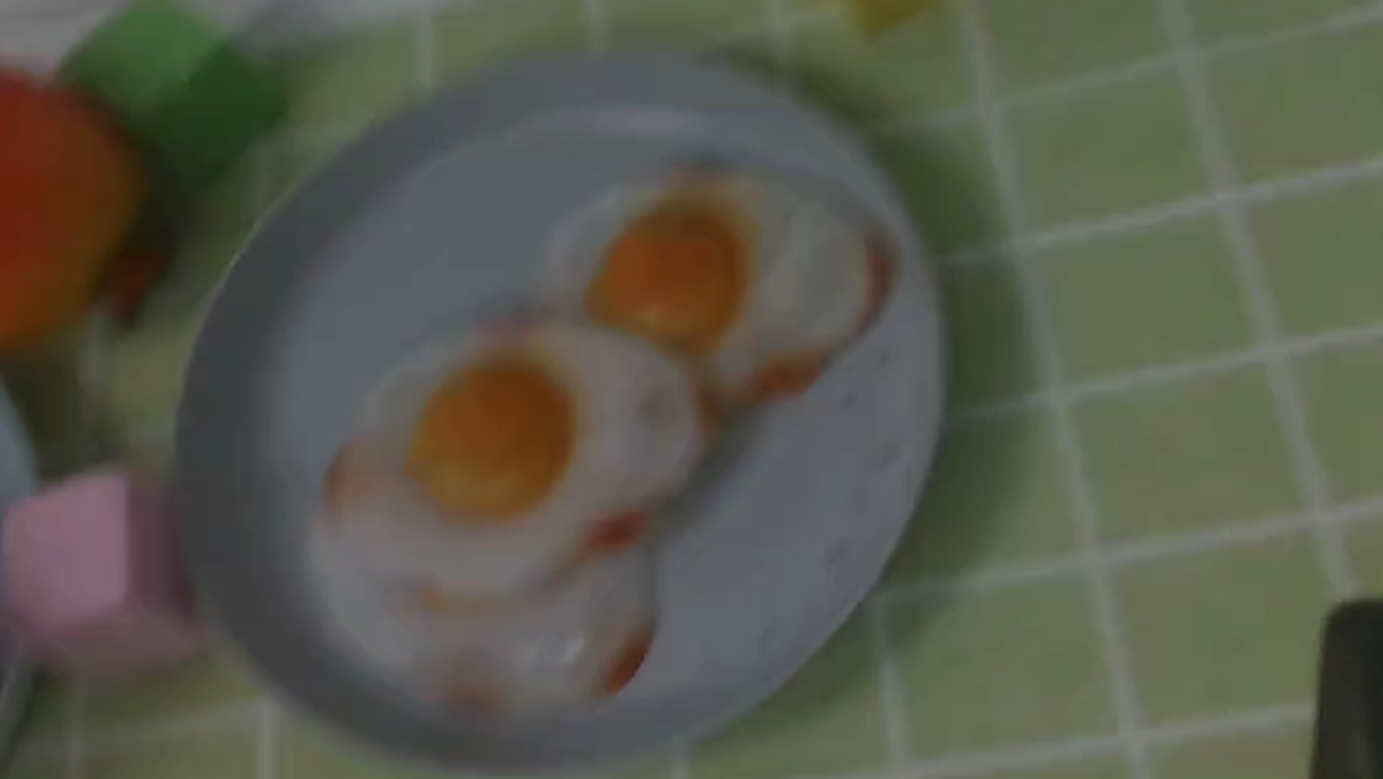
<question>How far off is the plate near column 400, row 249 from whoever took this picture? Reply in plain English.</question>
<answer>About 531 millimetres.</answer>
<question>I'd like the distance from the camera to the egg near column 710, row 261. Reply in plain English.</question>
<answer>Somewhere near 495 millimetres.</answer>
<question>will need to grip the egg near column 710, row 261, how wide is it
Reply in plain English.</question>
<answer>Looks like 48 millimetres.</answer>
